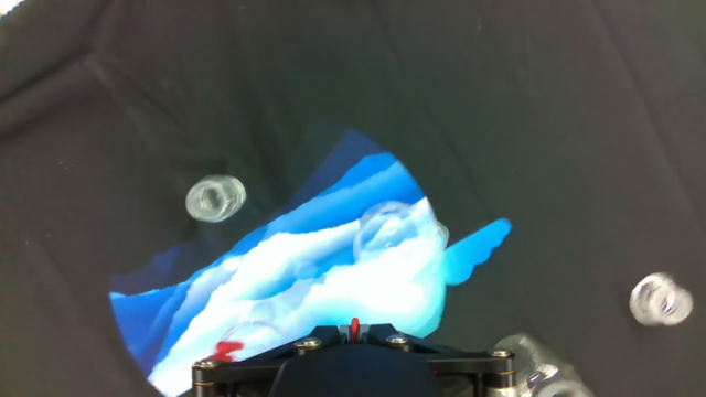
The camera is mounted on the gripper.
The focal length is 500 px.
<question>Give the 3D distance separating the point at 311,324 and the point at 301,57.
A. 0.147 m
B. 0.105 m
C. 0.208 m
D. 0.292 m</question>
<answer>D</answer>
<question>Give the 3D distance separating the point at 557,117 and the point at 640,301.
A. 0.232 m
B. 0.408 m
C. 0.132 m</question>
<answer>A</answer>
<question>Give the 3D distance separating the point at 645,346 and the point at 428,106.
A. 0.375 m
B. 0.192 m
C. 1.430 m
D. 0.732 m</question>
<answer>A</answer>
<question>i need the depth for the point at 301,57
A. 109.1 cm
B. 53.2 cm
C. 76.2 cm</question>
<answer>B</answer>
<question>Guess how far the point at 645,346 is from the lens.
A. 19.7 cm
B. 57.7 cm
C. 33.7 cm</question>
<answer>B</answer>
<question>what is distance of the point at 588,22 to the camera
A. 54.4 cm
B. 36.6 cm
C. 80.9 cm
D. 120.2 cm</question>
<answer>A</answer>
